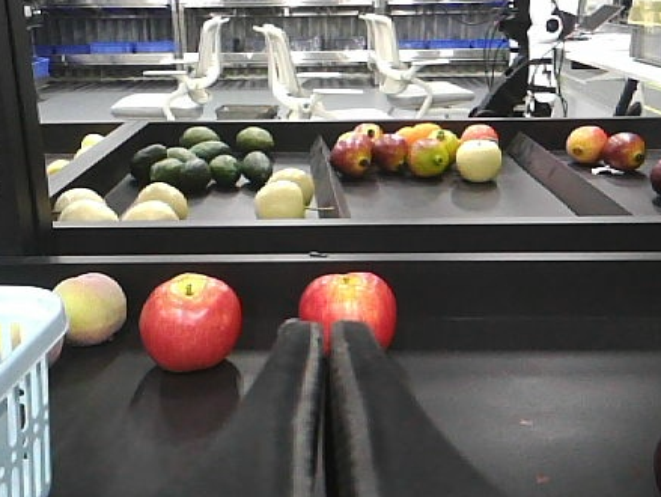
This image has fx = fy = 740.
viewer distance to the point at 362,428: 8.6 centimetres.
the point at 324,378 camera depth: 10.2 centimetres.
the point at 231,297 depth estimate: 74.5 centimetres.
